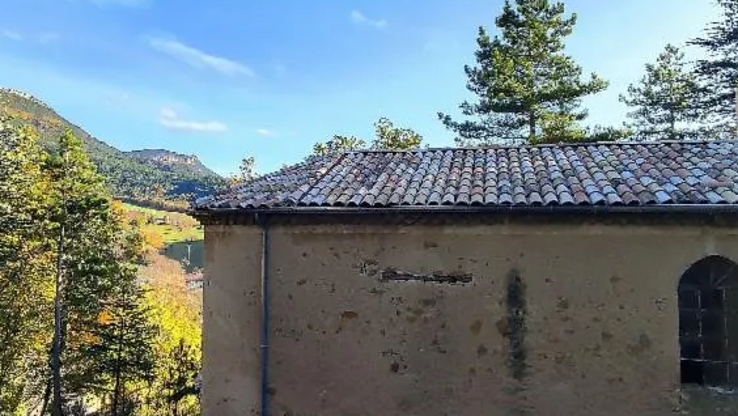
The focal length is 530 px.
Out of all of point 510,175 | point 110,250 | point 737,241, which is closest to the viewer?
point 737,241

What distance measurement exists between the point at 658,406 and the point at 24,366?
2142 cm

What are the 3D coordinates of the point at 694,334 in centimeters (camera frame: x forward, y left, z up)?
(780, -477, -185)

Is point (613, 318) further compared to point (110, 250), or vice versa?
point (110, 250)

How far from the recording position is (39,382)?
21.6 metres

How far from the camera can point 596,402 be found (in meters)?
7.77

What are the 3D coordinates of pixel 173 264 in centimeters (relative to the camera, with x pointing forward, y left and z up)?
(5809, 2133, -619)

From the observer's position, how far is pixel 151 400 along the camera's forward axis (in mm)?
22517

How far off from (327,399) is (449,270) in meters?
2.87

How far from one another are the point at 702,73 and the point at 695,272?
1887 cm

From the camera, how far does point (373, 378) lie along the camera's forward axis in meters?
8.45

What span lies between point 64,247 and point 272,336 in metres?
12.8

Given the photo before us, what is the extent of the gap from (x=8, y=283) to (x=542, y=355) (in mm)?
17861

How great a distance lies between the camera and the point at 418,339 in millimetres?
8336

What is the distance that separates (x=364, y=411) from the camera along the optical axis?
846cm

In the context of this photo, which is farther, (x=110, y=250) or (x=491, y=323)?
(x=110, y=250)

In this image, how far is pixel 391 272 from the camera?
8463 millimetres

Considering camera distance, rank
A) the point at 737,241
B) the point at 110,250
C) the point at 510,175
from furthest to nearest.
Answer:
the point at 110,250 > the point at 510,175 > the point at 737,241

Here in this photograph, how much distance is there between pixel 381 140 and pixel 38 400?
21.1m

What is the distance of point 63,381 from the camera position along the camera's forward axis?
19.5 meters

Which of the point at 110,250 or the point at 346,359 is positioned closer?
the point at 346,359

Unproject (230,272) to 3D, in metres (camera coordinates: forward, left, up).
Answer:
(9.17, 2.37, -1.11)

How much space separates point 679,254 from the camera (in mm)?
7611
